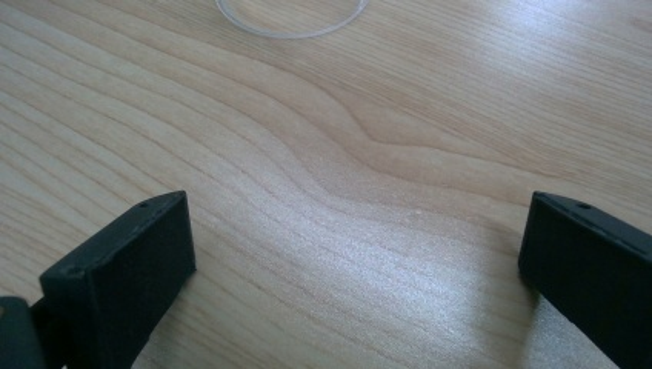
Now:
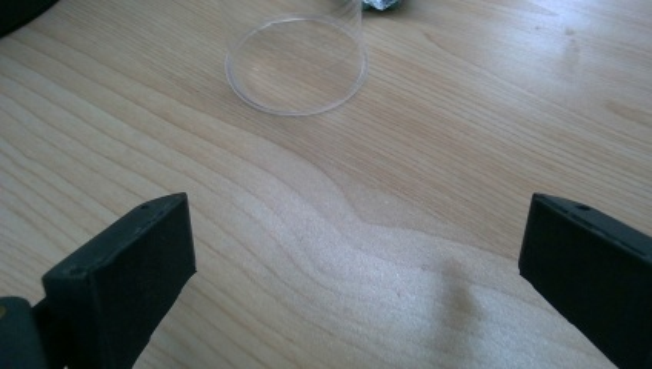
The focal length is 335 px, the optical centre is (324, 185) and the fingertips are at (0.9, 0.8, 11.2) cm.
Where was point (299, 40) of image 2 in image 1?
out of view
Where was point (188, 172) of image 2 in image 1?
[174, 96]
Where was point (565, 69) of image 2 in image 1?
out of view
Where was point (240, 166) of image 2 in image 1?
[234, 89]
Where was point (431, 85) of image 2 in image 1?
[440, 7]
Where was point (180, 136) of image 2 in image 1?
[165, 60]
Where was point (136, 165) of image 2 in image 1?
[114, 90]
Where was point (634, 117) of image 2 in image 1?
out of view
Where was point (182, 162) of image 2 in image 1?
[166, 85]
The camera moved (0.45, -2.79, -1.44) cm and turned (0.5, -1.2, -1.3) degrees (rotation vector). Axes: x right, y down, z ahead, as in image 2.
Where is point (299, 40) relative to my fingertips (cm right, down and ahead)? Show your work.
Match in image 1: out of view, so can't triangulate
Estimated depth ≈ 17.5 cm
Right of the camera = (x - centre x) · depth / focal length = (299 - 324) · 17.5 / 335 = -1.3 cm
Down from the camera = (y - centre y) · depth / focal length = (40 - 185) · 17.5 / 335 = -7.6 cm
From the fingertips = (right, down, depth) - fingertips = (-1.3, -7.6, 17.5) - (0.9, 0.8, 11.2) = (-2.2, -8.4, 6.3) cm
Would the fingertips close on that exact spot? no
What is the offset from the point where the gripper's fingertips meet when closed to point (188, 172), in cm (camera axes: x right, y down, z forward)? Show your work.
Match in image 1: (174, 96)
Lens distortion: small
Without the rotation = (174, 96) rotated by (-0.5, 1.2, 1.3) degrees = (185, 97)
Shift in y = 97 - 172 = -75 px
Pixels from centre = 97 - 185 = -88 px
Depth = (focal length · move down - pixels from centre · move ahead) / shift = (335 · (-2.79) - (-88) · (-1.44)) / (-75) = (-934.65 - 126.72) / (-75) = -1061.37 / (-75) = 14.2 cm
Right of the camera = (x - centre x) · depth / focal length = (188 - 324) · 14.2 / 335 = -5.8 cm
Down from the camera = (y - centre y) · depth / focal length = (172 - 185) · 14.2 / 335 = -0.6 cm
From the fingertips = (right, down, depth) - fingertips = (-5.8, -0.6, 14.2) - (0.9, 0.8, 11.2) = (-6.7, -1.4, 3.0) cm
Would the fingertips close on that exact spot? no
